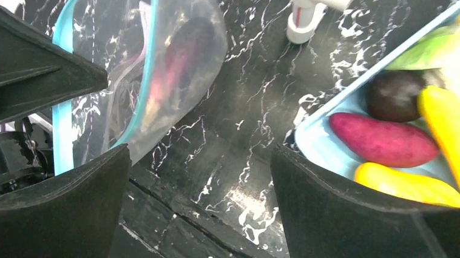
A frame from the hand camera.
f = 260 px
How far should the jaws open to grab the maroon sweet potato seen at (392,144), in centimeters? Approximately 4.7 centimeters.
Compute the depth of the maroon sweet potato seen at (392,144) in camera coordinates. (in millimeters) Approximately 285 millimeters.
